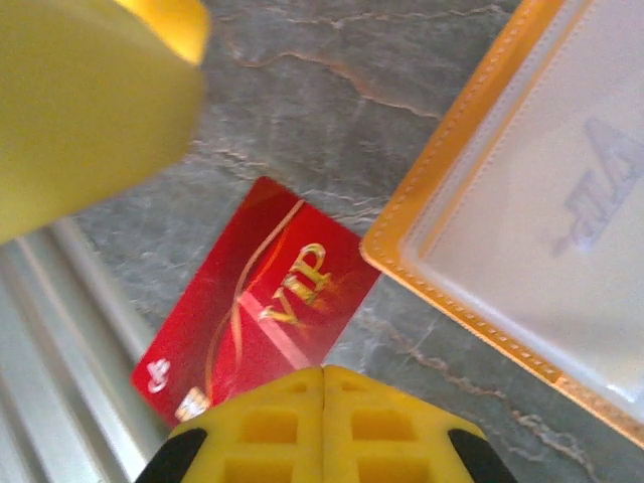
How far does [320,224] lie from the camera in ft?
0.40

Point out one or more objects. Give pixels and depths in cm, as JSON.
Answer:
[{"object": "card holder", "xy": [524, 191], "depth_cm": 9.5}]

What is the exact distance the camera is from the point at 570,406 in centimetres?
9.2

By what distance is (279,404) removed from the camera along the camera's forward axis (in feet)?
0.24

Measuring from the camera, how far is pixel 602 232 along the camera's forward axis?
0.09m

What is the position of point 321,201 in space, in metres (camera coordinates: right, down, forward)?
(-0.001, -0.011, 0.124)

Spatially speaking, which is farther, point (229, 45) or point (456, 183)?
point (229, 45)

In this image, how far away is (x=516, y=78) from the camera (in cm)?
10.1

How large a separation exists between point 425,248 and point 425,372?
33 mm

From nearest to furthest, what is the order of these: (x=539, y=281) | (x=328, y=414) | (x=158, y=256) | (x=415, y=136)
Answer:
(x=328, y=414)
(x=539, y=281)
(x=415, y=136)
(x=158, y=256)

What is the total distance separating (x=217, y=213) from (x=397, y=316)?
0.232 ft

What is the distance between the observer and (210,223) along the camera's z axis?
0.451ft

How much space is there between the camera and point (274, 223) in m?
0.13

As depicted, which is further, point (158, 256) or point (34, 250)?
point (34, 250)

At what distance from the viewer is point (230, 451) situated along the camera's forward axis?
0.192 feet

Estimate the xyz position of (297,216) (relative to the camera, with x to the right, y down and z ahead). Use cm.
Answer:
(-0.9, -0.7, 12.5)

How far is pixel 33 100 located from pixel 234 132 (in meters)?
0.11

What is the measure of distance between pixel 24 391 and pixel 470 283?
175 mm
